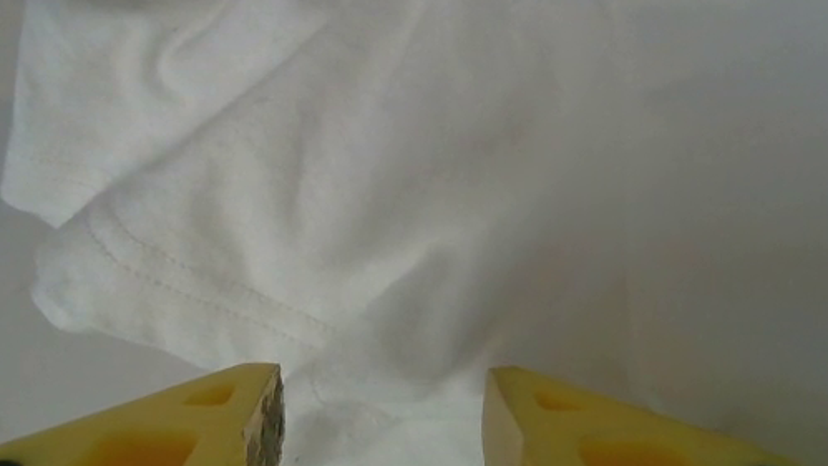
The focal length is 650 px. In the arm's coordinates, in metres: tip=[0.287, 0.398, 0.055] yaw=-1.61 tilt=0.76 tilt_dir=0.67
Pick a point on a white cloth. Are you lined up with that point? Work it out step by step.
White cloth: at (438, 72)
Where the gripper would land, going straight down: (479, 354)
Error right in the picture ≈ -0.010 m
Error up in the picture ≈ 0.056 m
Picture right, in the arm's axes = (cos(yaw), sin(yaw)) = (cos(-1.61), sin(-1.61)) = (-0.039, -0.999)
Picture up, in the arm's axes = (-sin(yaw), cos(yaw)) = (0.999, -0.039)
Move = error right × picture right + error up × picture up = -0.010 × (-0.039, -0.999) + 0.056 × (0.999, -0.039) = (0.056, 0.008) m
Target = tip + move = (0.287, 0.398) + (0.056, 0.008) = (0.343, 0.406) m
Length of the move = √(0.056² + 0.008²) = 0.057 m
Lined up (within 0.02 m)? 0.057 ≥ 0.02, so no
